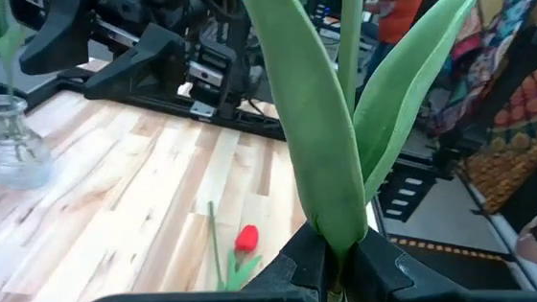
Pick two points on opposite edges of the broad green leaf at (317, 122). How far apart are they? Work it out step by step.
Real size: about 1.8 cm
Edge pixels: (285, 132), (348, 114)
Size in pixels = sqrt((348 - 285)^2 + (132 - 114)^2) = 66 px
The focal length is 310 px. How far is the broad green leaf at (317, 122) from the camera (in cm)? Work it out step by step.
Distance from the camera = focal length * real size / size in pixels = 310 * 1.8 / 66 = 8.5 cm
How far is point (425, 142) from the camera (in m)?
3.262
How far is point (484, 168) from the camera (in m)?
2.501
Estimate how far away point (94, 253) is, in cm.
42.8
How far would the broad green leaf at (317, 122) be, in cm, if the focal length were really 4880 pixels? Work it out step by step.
Distance from the camera = focal length * real size / size in pixels = 4880 * 1.8 / 66 = 133.1 cm
